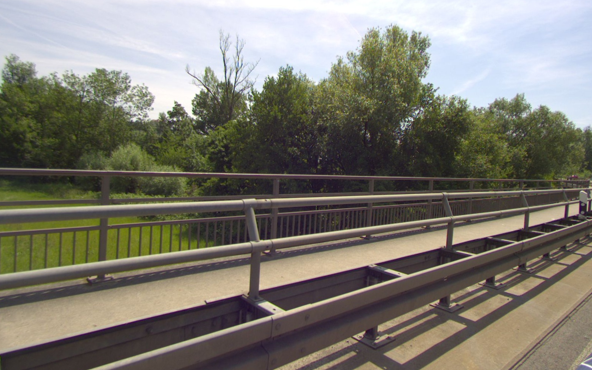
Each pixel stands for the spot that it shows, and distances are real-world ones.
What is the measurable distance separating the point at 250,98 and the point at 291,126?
3583mm

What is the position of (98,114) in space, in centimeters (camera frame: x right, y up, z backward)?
(-3326, 1142, -6289)

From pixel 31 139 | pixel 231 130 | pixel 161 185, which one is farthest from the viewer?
pixel 31 139

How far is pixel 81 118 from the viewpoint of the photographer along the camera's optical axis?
6026 cm

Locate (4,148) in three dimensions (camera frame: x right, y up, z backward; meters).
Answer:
(-44.80, 5.44, -57.16)

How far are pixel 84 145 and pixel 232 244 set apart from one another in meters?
40.6

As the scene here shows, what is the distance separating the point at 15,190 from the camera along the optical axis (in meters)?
53.9

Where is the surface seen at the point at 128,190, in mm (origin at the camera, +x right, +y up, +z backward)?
(-21512, -638, -48099)

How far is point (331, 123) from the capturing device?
23.9 metres

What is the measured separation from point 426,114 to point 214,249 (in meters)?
16.4

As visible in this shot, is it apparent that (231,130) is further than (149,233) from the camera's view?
No

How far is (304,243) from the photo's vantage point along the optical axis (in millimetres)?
24359

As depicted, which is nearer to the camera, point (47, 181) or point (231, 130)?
point (231, 130)

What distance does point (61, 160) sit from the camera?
63.2m

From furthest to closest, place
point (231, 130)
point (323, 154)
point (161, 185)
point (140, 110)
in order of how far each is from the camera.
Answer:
point (140, 110) → point (161, 185) → point (231, 130) → point (323, 154)

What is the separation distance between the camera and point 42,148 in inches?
2264

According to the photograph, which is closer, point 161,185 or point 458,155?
point 458,155

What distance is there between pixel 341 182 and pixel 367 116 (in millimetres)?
5199

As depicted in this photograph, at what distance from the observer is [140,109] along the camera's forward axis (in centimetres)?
5838

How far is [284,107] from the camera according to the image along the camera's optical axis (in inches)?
1034

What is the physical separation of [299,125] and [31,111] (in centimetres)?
6256

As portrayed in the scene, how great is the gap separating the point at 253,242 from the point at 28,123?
2332 inches

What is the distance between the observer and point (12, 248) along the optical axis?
2052 centimetres
